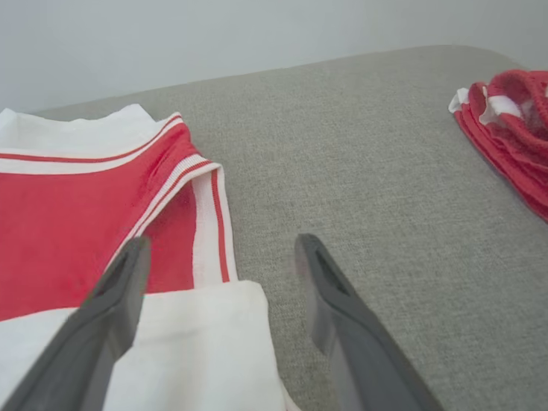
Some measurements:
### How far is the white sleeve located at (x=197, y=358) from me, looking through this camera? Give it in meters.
Depth: 0.140 m.

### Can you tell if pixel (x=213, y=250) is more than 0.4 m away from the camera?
nope

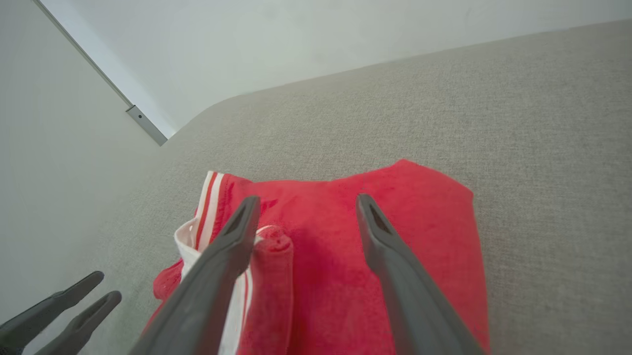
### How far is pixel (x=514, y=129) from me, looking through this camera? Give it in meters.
Depth: 0.162 m.

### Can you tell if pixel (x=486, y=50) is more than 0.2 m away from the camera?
yep

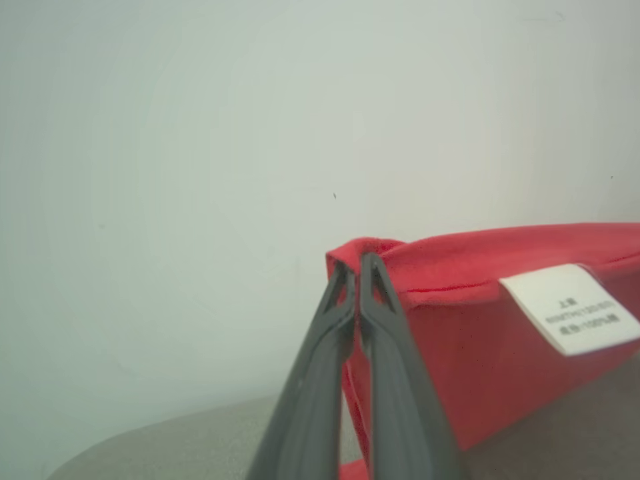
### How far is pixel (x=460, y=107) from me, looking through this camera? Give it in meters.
Depth: 0.563 m.

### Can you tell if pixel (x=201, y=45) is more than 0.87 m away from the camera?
nope

